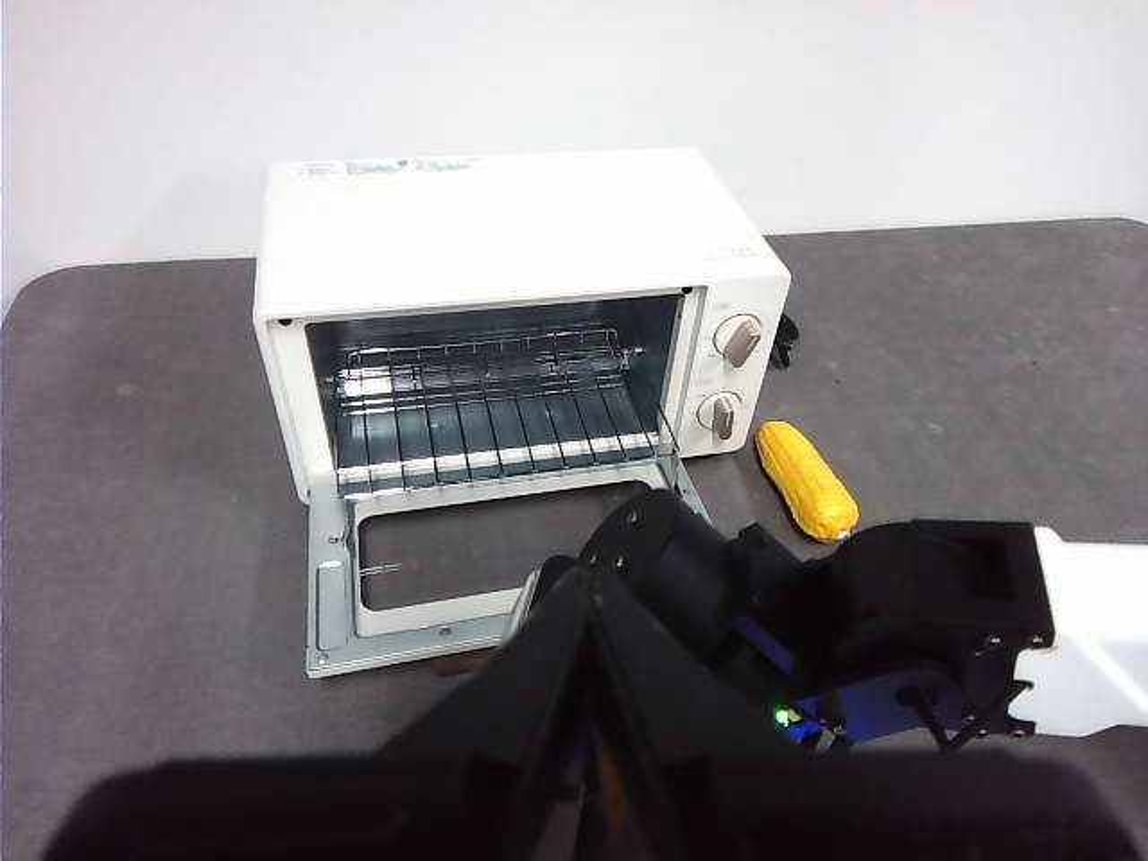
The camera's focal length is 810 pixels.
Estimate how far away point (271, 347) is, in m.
0.511
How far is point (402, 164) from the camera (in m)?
0.649
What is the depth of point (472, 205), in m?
0.607
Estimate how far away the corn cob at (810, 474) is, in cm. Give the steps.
Actual size ≈ 4.6 cm
Endpoints: (781, 496), (827, 463)
Size in the image = √((827 - 781)² + (496 - 463)²) = 57 px
Distance = focal length · actual size / size in the image = 810 · 4.6 / 57 = 65.4 cm
